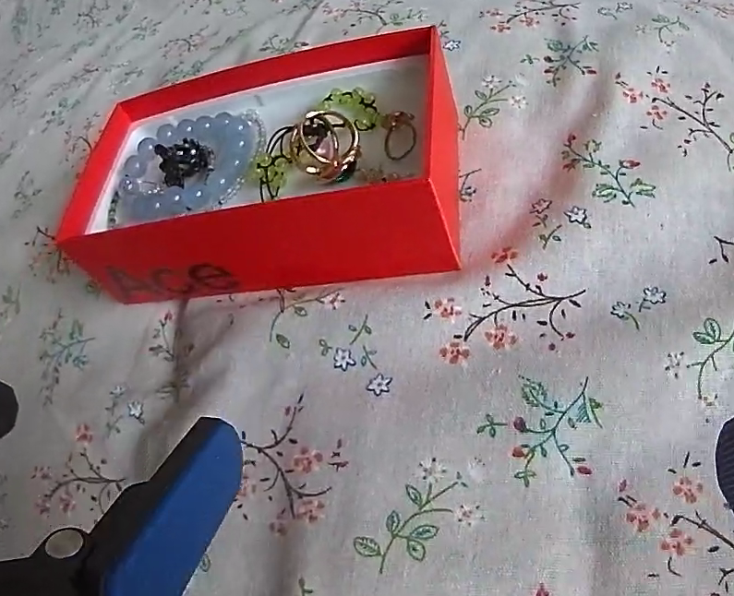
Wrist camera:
Q: Where in the image can you see the box? Write "absent" for anything that's not in the picture.
A: (293,244)
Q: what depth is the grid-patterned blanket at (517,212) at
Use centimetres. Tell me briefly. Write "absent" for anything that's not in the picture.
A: absent
Q: Guess how far point (656,435) is from the lens. Use centimetres. Tell me briefly.
A: In camera coordinates, point (656,435) has a depth of 17.7 cm.
Q: Point (18,299) further away than point (228,103)?
A: yep
